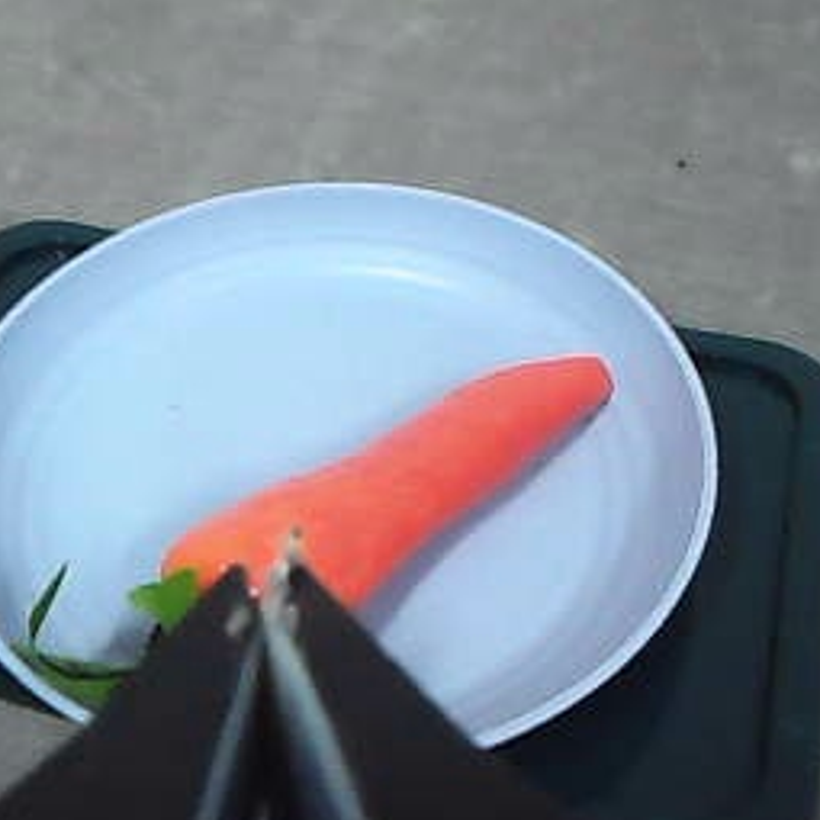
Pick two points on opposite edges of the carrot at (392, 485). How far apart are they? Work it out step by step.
Real size ≈ 2.8 cm
Opposite edges: (370, 443), (424, 546)
Size in pixels = sqrt((424 - 370)^2 + (546 - 443)^2) = 116 px
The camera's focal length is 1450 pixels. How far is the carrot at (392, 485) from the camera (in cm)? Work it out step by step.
Depth = focal length * real size / size in pixels = 1450 * 2.8 / 116 = 35.0 cm
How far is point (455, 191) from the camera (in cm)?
48.1
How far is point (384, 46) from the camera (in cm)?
54.3
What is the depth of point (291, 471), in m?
0.386
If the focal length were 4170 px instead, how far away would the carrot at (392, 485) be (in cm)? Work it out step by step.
Depth = focal length * real size / size in pixels = 4170 * 2.8 / 116 = 100.7 cm
